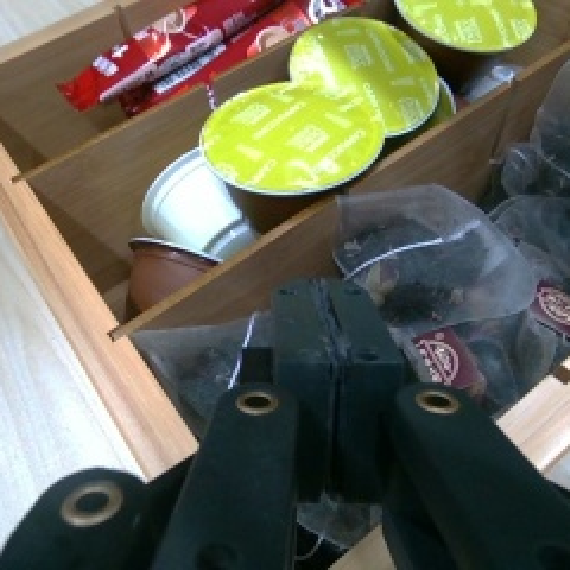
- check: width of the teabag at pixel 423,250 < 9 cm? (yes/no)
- Yes.
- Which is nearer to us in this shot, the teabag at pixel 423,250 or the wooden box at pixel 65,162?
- The teabag.
